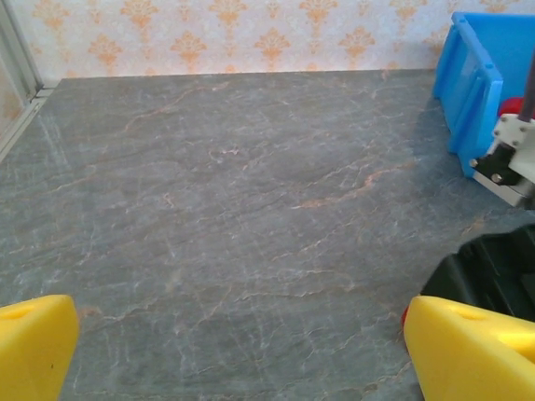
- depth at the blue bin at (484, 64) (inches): 14.8
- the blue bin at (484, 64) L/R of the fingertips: right
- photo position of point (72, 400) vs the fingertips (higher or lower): lower
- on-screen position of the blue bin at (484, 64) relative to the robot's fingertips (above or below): above
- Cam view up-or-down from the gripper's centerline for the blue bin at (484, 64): up
